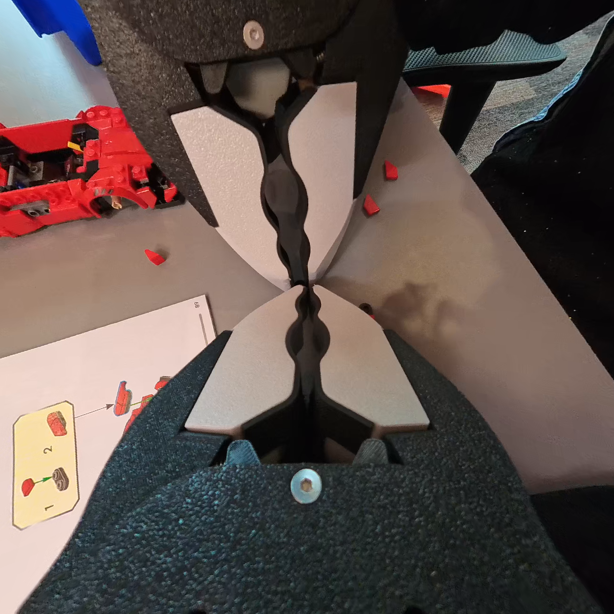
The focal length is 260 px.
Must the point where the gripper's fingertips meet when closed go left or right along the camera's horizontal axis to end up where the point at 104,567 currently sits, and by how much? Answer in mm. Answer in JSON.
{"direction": "left", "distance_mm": 32}

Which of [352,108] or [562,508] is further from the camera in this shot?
[562,508]

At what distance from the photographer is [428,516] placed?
1.79 inches

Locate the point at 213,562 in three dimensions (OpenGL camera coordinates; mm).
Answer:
(-15, -40, -41)

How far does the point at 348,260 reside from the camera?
16.2cm

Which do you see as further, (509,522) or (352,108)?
(352,108)

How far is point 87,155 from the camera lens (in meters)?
0.156

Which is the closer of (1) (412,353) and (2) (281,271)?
(1) (412,353)

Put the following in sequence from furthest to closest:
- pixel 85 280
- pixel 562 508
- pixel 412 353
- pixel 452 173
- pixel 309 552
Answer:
pixel 452 173 → pixel 85 280 → pixel 562 508 → pixel 412 353 → pixel 309 552

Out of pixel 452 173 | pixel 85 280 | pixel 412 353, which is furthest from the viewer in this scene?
pixel 452 173

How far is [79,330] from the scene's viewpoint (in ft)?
0.480

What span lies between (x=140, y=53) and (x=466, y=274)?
0.584 feet

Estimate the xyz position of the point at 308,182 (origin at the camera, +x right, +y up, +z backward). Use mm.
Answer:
(1, 52, -107)

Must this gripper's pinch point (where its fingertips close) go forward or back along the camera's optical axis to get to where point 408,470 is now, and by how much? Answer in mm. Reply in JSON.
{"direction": "back", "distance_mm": 93}

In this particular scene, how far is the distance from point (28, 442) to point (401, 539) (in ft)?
0.584

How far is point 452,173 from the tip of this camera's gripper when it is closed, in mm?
141

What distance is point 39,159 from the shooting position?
0.587 ft

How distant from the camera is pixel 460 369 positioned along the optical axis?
0.141 m

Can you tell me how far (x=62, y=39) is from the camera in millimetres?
227

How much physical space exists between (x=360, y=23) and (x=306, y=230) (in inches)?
2.68

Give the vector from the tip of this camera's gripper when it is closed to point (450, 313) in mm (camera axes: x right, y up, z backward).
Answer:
(85, -12, -7)

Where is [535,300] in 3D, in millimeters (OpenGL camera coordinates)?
(137, 4, -154)

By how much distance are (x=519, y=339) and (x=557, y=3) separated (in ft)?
0.870

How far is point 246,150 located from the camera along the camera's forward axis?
0.095 m

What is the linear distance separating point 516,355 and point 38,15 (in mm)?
381

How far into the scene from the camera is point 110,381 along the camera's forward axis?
0.451 feet

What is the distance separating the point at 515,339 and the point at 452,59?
310mm
